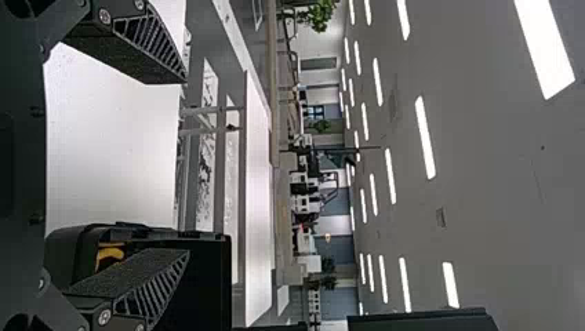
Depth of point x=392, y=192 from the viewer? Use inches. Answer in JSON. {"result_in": 250.3}
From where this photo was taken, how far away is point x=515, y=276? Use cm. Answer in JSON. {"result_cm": 262.8}
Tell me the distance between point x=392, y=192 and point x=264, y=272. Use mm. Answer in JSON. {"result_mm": 5257}
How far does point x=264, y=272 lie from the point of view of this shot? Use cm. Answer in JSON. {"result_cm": 158.3}
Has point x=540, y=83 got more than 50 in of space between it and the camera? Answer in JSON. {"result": true}
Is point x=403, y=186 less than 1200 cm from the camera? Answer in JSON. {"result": true}
